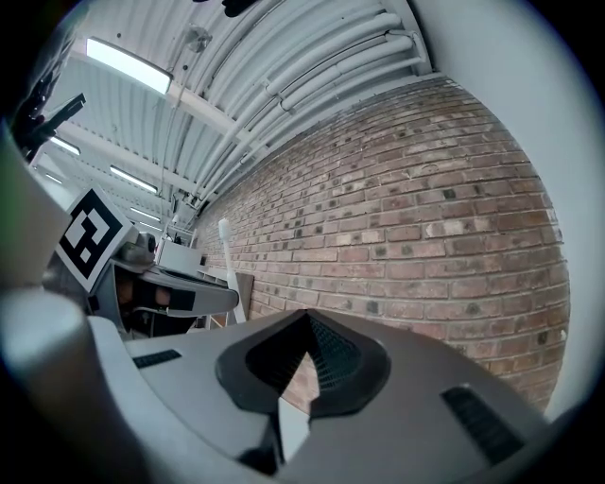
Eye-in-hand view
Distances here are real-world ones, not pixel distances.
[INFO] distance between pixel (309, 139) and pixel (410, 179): 83.5cm
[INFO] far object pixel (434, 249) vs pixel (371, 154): Pixel (371, 154)
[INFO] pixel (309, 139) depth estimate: 95.7cm
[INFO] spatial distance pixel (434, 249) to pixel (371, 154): 49.4cm
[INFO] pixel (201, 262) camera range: 176.1cm
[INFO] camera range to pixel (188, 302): 10.2cm
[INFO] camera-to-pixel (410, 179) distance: 43.5cm
